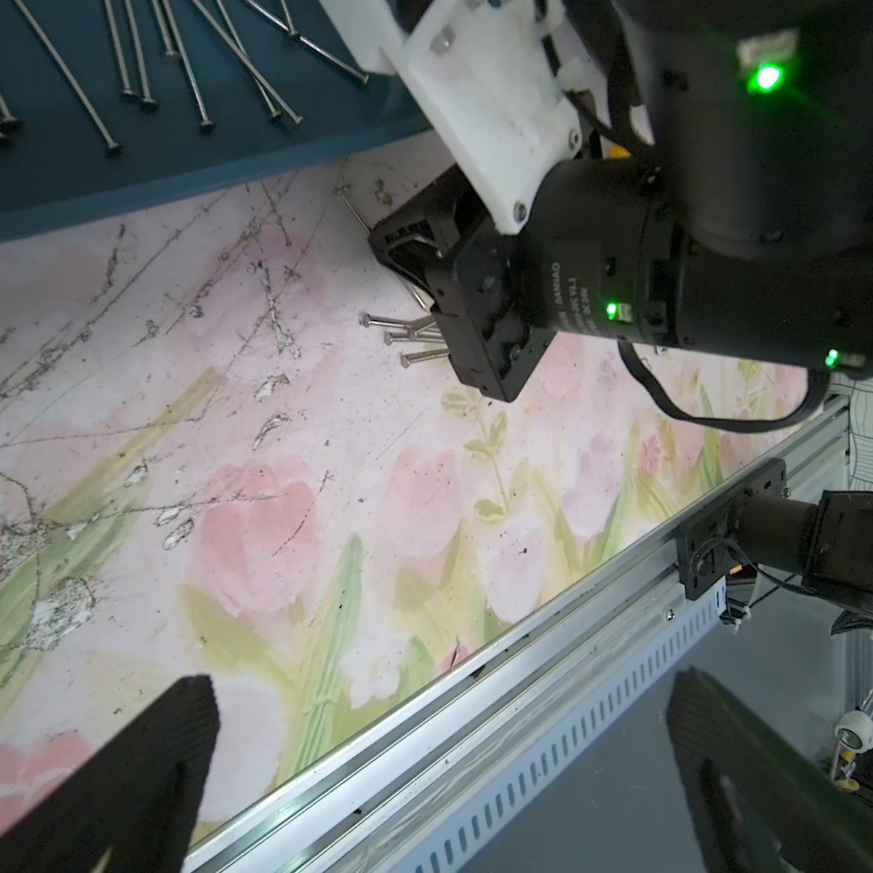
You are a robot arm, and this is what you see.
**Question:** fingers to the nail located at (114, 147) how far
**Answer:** 21.6 centimetres

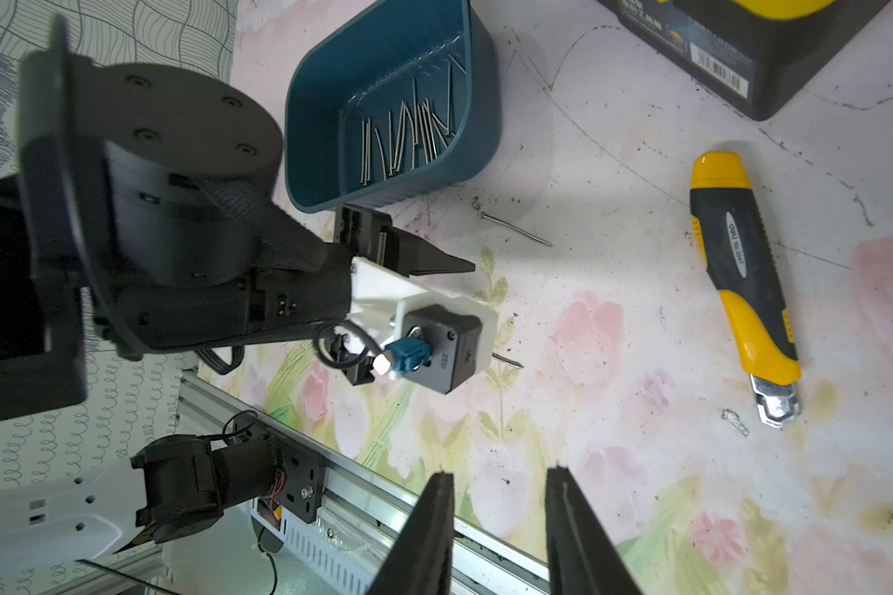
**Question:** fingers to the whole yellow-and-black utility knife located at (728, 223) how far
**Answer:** 20.6 centimetres

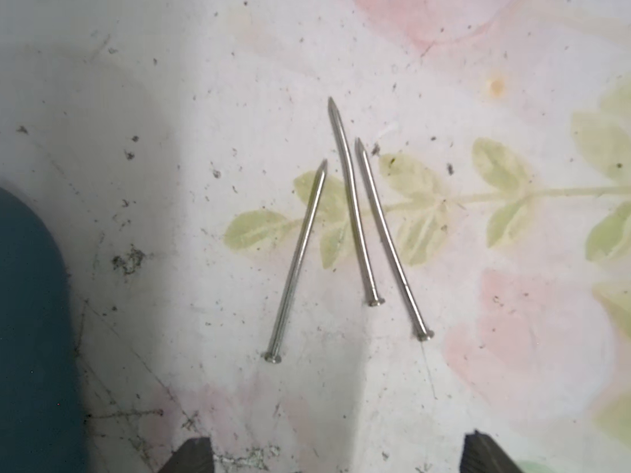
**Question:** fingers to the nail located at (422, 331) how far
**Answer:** 6.4 centimetres

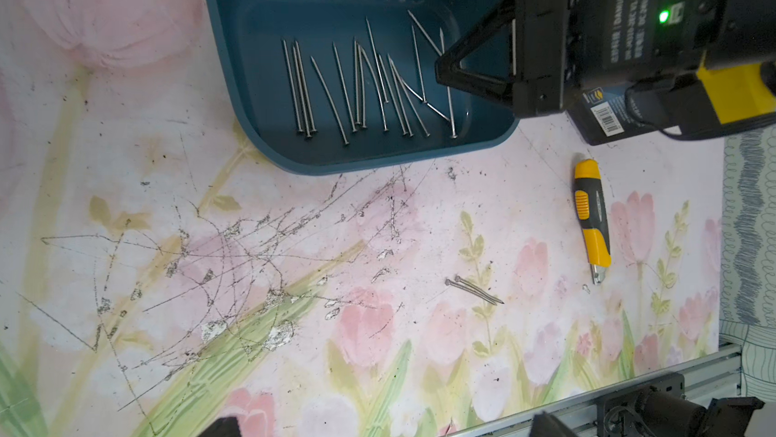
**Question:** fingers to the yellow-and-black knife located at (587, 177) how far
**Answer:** 40.7 centimetres

